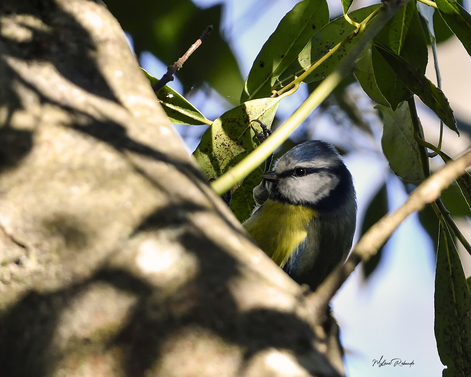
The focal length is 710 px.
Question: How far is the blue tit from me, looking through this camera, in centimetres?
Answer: 30.4 cm

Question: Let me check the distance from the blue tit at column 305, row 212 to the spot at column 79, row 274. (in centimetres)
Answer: 16.4 cm

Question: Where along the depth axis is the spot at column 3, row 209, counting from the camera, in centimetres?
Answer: 15.8 cm

